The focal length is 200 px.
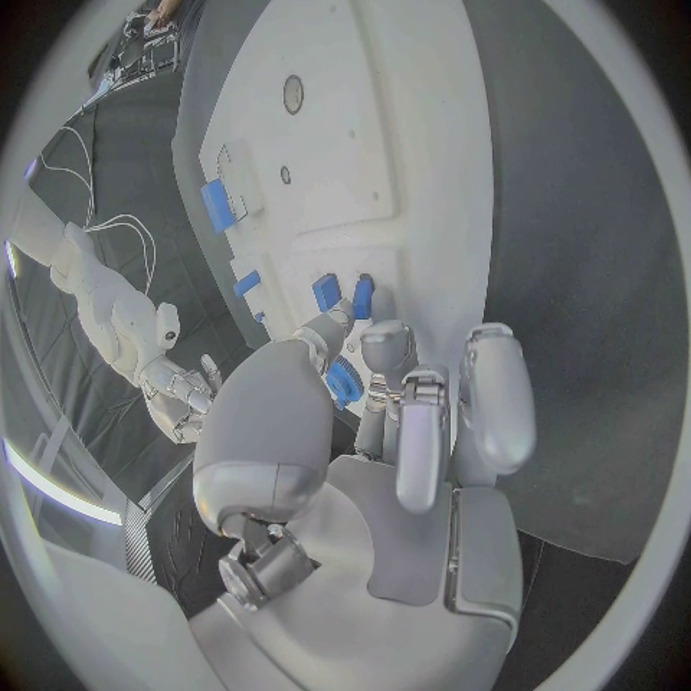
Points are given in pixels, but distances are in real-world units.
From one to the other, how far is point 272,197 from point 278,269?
0.074m

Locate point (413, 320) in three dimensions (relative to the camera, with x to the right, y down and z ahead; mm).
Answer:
(45, -15, 130)

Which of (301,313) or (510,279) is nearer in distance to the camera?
(510,279)

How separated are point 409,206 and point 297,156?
9.0cm

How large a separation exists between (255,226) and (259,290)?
0.274 ft

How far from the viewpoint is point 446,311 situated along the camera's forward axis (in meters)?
0.109

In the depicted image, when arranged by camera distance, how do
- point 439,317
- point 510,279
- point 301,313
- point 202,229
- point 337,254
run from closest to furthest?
1. point 510,279
2. point 439,317
3. point 337,254
4. point 301,313
5. point 202,229

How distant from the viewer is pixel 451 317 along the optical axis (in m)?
0.109

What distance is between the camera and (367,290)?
12.7 centimetres

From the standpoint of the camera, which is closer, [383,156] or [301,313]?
[383,156]

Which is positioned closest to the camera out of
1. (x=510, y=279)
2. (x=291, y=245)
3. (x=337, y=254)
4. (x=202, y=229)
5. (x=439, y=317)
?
(x=510, y=279)

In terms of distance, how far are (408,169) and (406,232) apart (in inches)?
1.14

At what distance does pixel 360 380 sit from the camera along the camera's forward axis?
0.707 feet

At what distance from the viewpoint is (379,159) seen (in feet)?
0.276

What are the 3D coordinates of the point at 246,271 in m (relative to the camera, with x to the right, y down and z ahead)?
(-0.163, -0.099, 0.282)

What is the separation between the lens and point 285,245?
187 mm

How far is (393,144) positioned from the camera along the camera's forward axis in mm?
79

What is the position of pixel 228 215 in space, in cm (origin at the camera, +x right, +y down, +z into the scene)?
(-17.8, -15.8, 23.2)

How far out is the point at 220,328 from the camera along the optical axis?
1063mm

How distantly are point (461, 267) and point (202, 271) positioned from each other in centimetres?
147.8

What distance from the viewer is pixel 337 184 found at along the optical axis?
10.8 centimetres

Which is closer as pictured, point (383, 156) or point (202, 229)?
point (383, 156)

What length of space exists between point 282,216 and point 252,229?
0.092m
